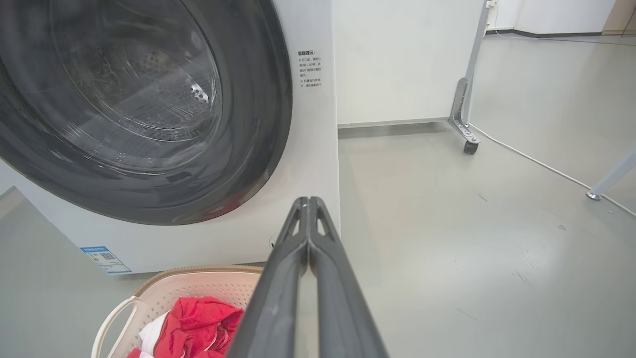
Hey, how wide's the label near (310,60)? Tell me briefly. Something like 3.3 centimetres.
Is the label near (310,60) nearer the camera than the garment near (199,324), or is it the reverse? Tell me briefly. It looks like the label is nearer.
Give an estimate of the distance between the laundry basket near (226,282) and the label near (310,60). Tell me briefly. 40.3 centimetres or so.
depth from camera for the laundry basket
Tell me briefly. It's 46.2 centimetres away.
